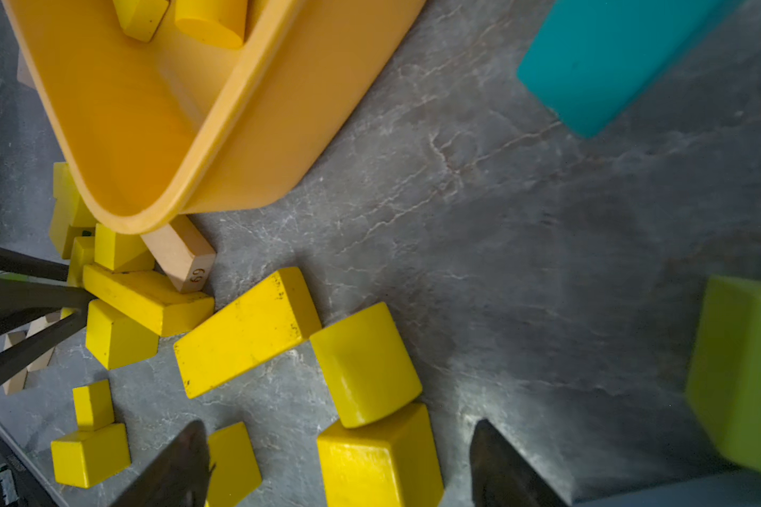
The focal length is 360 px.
Prompt: Drawing a vertical line through the yellow cylinder near [210, 17], how many of the yellow cube near [362, 356] and the yellow cylinder near [210, 17] lie strictly to its left in the picture: none or one?
Response: none

Prompt: If the robot kept only the right half of the image, would the yellow cylinder near [210, 17] still be visible?
Response: no

Prompt: If the yellow cube near [362, 356] slid steadily rightward across the picture while the smaller cube near [234, 478] stayed put, would their side-to-side gap shrink at first?
Response: no

Prompt: Which of the smaller cube near [234, 478] or the block near [380, 463] could the wrist camera touch with a shorter straight move?
Response: the block

Prompt: If the image were flipped so that up becomes down, which side of the smaller cube near [234, 478] would the block near [380, 463] be on, left or right?
Response: right

